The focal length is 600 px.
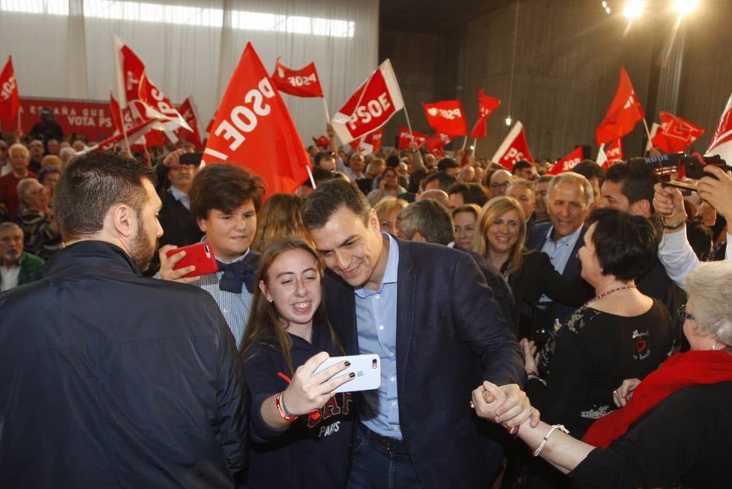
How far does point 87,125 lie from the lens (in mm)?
16989

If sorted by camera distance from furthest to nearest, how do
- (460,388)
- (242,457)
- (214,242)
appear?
(214,242)
(460,388)
(242,457)

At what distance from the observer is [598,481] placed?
67.8 inches

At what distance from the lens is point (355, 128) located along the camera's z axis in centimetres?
851

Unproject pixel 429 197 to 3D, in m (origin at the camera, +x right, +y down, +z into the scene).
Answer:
(0.52, -0.39, 4.92)

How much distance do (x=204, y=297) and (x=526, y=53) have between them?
23052mm

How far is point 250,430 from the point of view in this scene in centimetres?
191

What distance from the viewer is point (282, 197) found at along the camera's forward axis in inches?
130

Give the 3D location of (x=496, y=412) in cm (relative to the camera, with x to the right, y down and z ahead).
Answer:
(39, 49, 177)

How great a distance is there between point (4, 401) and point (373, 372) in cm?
89

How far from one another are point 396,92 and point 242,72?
15.3ft

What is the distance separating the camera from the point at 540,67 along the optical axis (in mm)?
22701

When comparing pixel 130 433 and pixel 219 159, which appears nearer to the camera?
pixel 130 433

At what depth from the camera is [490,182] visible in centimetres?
708

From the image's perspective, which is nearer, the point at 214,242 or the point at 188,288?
the point at 188,288

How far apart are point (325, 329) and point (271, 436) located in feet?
1.91

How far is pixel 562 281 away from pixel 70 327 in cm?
280

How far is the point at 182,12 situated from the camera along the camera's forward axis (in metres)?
21.7

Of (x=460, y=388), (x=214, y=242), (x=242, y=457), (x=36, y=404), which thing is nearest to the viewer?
(x=36, y=404)

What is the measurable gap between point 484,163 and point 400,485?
11.7 m

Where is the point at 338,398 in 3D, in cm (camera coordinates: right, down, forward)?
(-10, 56, 219)

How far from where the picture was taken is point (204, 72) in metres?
22.3

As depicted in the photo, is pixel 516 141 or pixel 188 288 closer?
pixel 188 288
